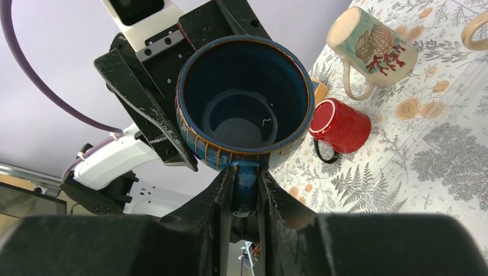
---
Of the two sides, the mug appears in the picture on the right.
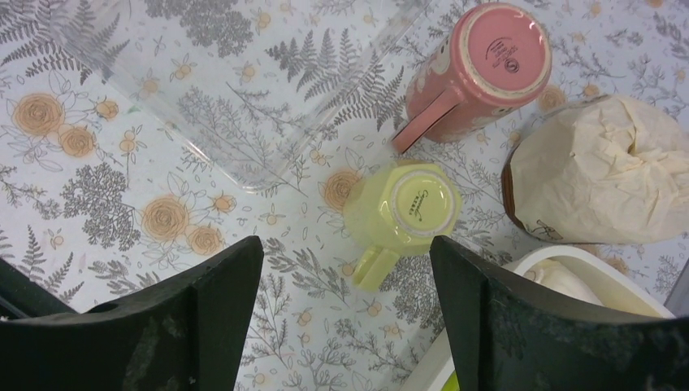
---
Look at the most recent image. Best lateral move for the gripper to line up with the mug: right.
